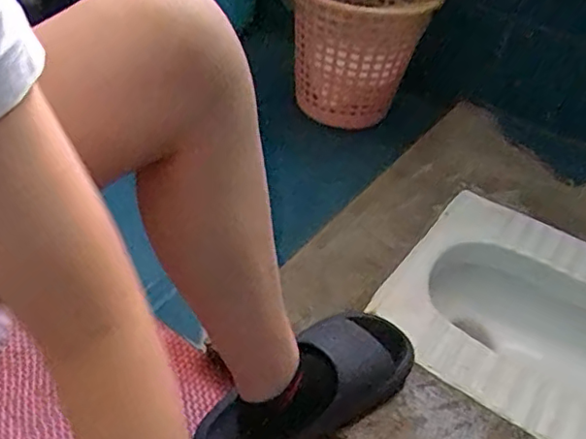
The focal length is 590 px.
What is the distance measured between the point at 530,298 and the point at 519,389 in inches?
9.88

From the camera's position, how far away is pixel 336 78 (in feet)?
3.553

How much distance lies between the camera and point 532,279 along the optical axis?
3.049 feet

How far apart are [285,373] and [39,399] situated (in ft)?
0.999

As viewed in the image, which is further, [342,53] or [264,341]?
[342,53]

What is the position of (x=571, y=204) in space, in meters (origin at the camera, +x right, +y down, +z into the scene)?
(0.493, -0.026, 1.077)

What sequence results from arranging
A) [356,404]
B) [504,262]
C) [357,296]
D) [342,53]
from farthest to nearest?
[342,53] → [504,262] → [357,296] → [356,404]

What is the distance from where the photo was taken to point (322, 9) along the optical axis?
1.007 meters

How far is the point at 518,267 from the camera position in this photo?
3.068 feet

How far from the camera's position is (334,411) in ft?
2.174

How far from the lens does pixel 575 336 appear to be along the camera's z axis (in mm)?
915

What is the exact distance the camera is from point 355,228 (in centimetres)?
91.0

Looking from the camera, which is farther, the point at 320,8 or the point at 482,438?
the point at 320,8

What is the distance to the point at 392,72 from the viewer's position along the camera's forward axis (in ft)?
3.557

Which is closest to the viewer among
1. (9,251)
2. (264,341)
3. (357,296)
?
(9,251)

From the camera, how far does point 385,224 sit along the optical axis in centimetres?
92.0

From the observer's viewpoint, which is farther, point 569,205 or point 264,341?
point 569,205

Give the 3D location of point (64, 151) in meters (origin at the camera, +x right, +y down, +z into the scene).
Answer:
(-0.109, -0.032, 0.279)

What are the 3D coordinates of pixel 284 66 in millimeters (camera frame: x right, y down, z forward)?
(-17, -306, 1186)

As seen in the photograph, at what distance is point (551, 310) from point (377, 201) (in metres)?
0.308

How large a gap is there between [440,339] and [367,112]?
520 mm

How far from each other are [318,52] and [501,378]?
2.079ft

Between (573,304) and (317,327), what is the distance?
17.26 inches
